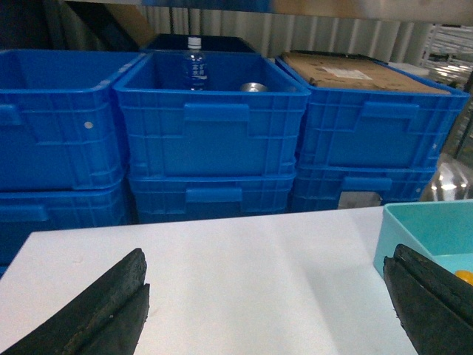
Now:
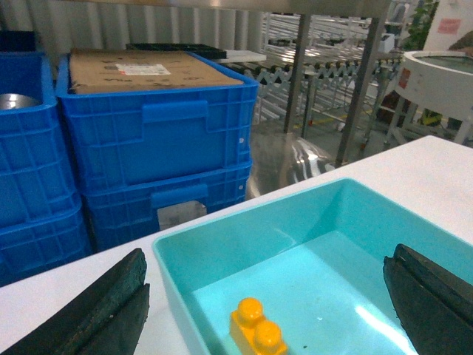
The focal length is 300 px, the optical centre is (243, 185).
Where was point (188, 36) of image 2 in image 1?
[342, 47]
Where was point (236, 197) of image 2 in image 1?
[411, 198]
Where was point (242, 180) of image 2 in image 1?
[422, 183]
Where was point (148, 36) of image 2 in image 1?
[308, 45]
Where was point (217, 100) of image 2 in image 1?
[426, 106]
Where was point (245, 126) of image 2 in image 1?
[442, 133]
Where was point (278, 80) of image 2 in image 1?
hidden
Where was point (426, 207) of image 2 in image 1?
out of view
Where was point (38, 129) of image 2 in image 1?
[296, 109]
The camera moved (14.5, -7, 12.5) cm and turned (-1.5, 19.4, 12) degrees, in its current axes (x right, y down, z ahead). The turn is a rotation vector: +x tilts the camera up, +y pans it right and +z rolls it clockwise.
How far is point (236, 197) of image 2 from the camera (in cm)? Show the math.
Match in image 1: (411, 198)
Lens distortion: small
Corrected for the turn = (411, 198) rotated by (1.5, -19.4, -12) degrees = (294, 168)
Shift in x = 294 - 236 = 58 px
Pixels from centre = 294 - 243 = 51 px
Depth = (focal length · move right - pixels from centre · move ahead) / shift = (300 · 14.5 - 51 · 12.5) / 58 = (4350 - 637.5) / 58 = 3712.5 / 58 = 64.0 cm
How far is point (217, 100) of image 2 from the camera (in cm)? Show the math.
Match in image 1: (426, 106)
Lens distortion: small
Corrected for the turn = (426, 106) rotated by (1.5, -19.4, -12) degrees = (290, 85)
Shift in x = 290 - 217 = 73 px
Pixels from centre = 290 - 243 = 47 px
Depth = (focal length · move right - pixels from centre · move ahead) / shift = (300 · 14.5 - 47 · 12.5) / 73 = (4350 - 587.5) / 73 = 3762.5 / 73 = 51.5 cm
